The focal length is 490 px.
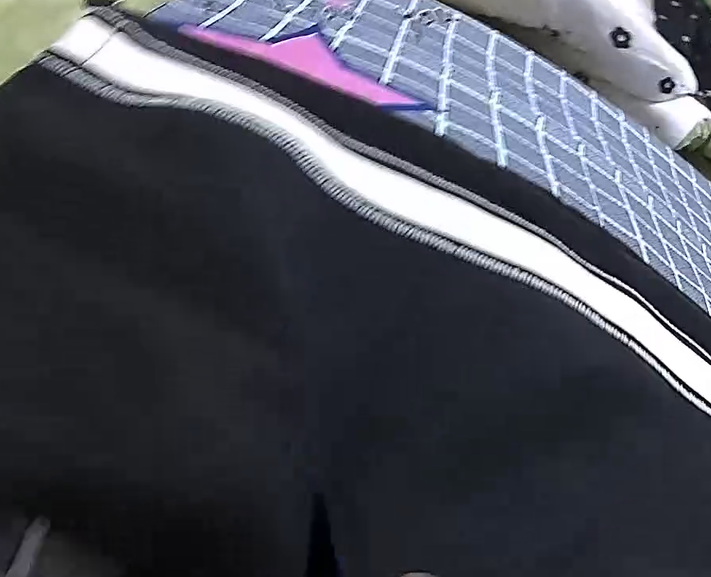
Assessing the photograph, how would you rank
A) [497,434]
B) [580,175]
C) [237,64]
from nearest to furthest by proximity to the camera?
[497,434] < [237,64] < [580,175]

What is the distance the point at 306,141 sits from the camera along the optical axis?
0.21 m

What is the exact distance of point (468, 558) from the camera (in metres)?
0.13

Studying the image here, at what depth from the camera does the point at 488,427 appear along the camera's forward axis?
0.518ft

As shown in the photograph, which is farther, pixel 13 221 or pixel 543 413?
pixel 543 413

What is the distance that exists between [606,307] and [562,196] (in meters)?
0.11

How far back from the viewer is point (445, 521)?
132mm

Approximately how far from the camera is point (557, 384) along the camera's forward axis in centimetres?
17.9

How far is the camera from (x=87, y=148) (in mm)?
148

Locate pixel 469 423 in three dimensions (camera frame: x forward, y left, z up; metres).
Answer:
(0.156, -0.039, -0.043)

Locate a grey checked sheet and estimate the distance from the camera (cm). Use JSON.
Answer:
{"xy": [558, 135], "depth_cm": 37.4}

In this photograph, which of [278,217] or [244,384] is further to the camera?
[278,217]

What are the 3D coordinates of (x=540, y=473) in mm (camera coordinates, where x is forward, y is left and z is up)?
(154, -67, -61)

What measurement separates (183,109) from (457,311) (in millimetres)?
132

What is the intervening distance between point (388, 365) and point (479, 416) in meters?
0.04

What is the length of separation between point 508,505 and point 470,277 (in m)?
0.09

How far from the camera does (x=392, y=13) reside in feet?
1.36

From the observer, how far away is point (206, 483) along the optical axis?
10.5cm
